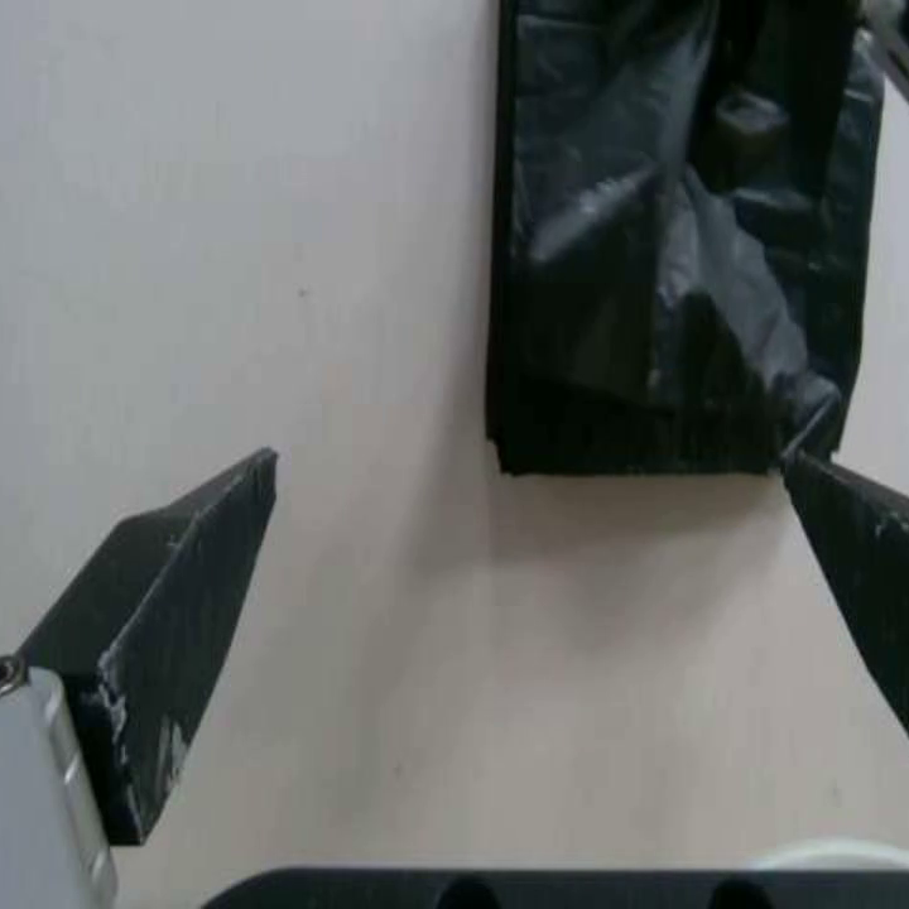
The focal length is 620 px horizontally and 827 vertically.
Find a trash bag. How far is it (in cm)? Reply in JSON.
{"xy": [689, 140], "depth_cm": 46.6}
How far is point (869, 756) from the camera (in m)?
0.633
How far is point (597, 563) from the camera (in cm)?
57.0
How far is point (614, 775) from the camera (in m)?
0.605
